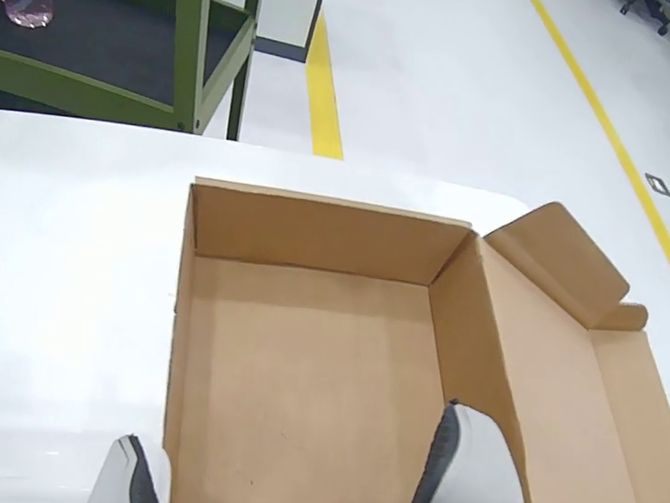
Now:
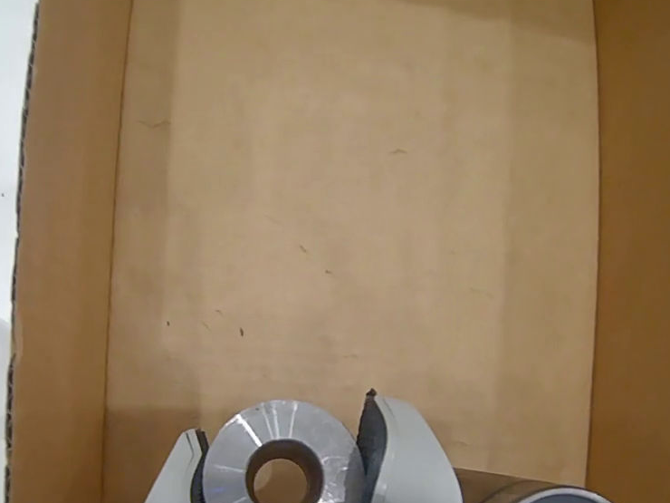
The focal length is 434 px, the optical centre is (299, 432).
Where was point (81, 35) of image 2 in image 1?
[180, 342]
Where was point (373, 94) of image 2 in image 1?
[317, 357]
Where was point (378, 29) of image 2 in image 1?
[318, 325]
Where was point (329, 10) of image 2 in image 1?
[292, 316]
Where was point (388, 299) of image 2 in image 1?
[333, 461]
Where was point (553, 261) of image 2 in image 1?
[423, 436]
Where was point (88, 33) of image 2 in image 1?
[182, 339]
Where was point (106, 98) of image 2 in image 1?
[183, 364]
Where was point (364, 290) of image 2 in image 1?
[319, 457]
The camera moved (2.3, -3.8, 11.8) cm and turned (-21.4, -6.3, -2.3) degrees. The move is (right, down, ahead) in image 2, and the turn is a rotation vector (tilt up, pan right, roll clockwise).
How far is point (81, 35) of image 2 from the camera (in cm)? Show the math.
Match in image 1: (180, 342)
Lens distortion: too large to triangulate
Depth ~ 12.1 cm
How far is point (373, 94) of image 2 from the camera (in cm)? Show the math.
Match in image 1: (317, 357)
Lens distortion: too large to triangulate
Depth ~ 16.9 cm
